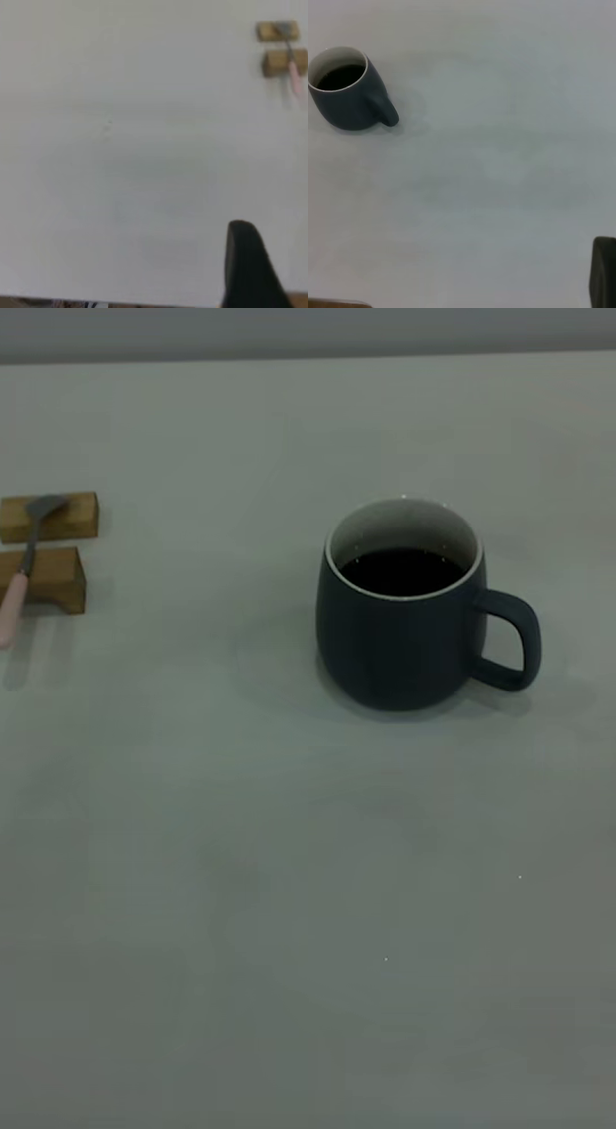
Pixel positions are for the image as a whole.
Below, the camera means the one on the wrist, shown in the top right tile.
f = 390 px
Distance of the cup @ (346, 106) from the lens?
20.3in
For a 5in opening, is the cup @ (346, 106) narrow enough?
yes
